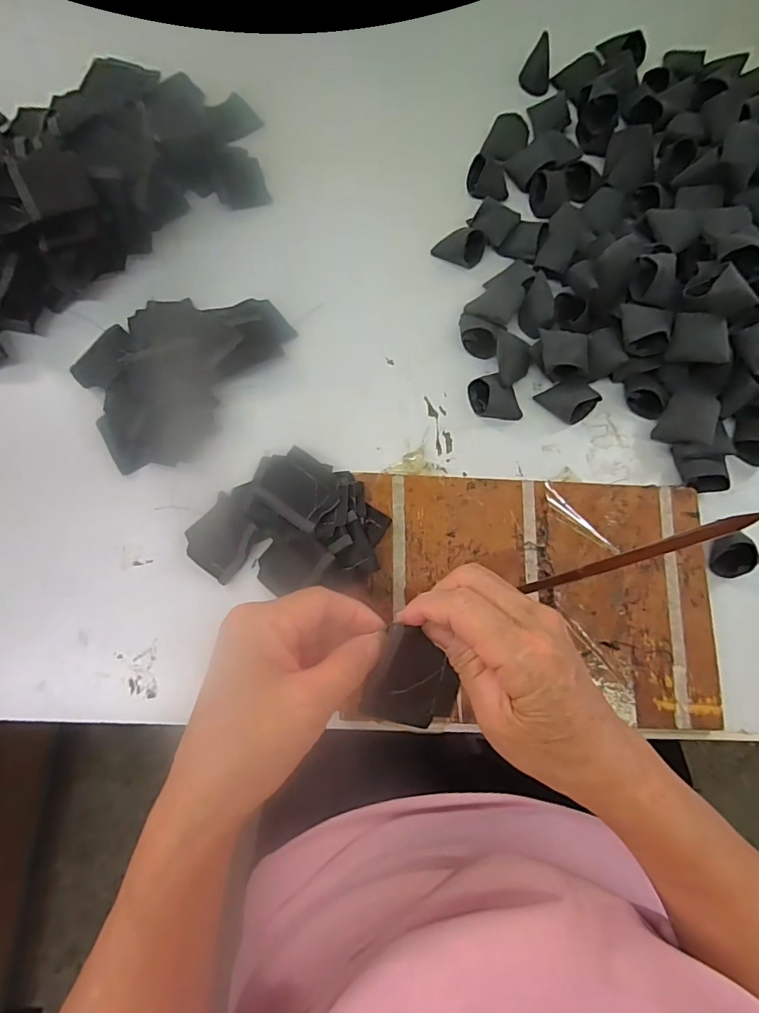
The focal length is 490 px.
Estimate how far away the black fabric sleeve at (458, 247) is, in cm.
43.0
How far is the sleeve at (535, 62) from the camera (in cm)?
48.5
